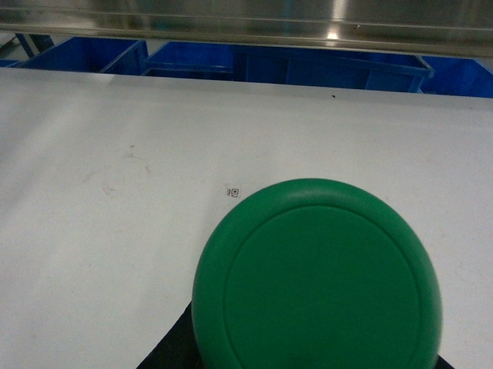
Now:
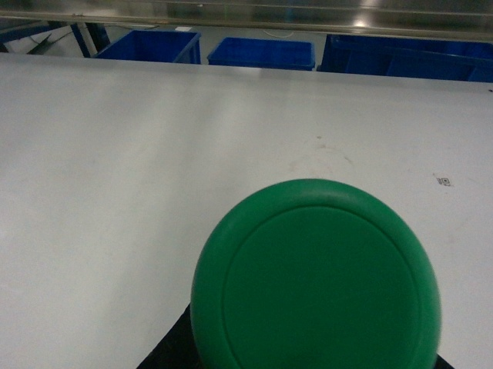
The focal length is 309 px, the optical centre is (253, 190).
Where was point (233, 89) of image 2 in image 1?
[75, 97]
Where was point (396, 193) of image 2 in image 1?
[177, 204]
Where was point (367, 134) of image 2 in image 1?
[183, 142]
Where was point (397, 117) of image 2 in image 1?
[223, 124]
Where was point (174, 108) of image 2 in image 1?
[5, 116]
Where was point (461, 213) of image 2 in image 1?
hidden
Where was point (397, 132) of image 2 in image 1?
[215, 140]
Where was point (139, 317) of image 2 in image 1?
out of view
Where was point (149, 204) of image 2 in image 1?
out of view
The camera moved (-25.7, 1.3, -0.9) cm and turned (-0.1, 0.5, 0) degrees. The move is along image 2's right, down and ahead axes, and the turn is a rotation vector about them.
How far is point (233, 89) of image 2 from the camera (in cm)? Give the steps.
Match in image 1: (75, 97)
Lens distortion: small
With the camera's turn undone = (75, 97) rotated by (0.1, -0.5, 0) degrees = (71, 96)
Disparity in x = 71 - 233 = -162 px
Pixels from centre = 71 - 253 = -182 px
Depth = (focal length × move right - pixels from centre × move ahead) / disparity = (309 × (-25.7) - (-182) × (-0.9)) / (-162) = (-7941.3 - 163.8) / (-162) = -8105.1 / (-162) = 50.0 cm
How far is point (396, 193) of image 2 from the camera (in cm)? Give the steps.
Match in image 1: (177, 204)
Lens distortion: small
With the camera's turn undone = (177, 204) rotated by (0.1, -0.5, 0) degrees = (174, 203)
Disparity in x = 174 - 396 = -222 px
Pixels from centre = 174 - 253 = -79 px
Depth = (focal length × move right - pixels from centre × move ahead) / disparity = (309 × (-25.7) - (-79) × (-0.9)) / (-222) = (-7941.3 - 71.1) / (-222) = -8012.4 / (-222) = 36.1 cm
